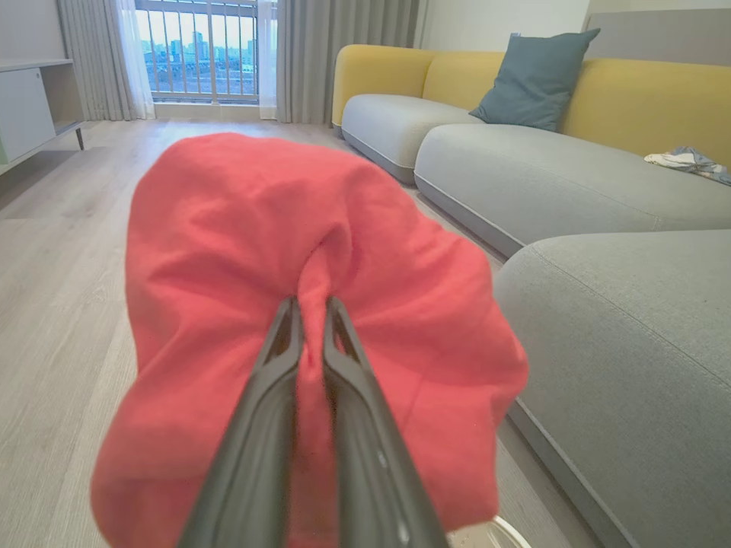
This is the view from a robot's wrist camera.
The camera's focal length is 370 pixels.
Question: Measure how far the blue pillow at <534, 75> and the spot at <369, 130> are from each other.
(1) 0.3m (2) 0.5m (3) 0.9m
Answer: (3) 0.9m

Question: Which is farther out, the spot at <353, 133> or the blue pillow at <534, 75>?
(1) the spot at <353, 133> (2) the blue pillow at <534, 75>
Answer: (1) the spot at <353, 133>

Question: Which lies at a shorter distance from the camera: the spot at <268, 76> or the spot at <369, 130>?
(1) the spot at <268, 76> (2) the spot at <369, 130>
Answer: (2) the spot at <369, 130>

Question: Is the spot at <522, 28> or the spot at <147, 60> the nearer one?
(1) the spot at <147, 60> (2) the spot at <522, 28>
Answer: (2) the spot at <522, 28>

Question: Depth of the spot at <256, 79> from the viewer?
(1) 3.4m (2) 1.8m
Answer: (1) 3.4m

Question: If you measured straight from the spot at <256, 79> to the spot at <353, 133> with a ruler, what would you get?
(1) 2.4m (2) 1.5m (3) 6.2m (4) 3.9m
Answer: (2) 1.5m

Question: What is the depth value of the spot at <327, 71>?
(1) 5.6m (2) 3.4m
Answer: (2) 3.4m

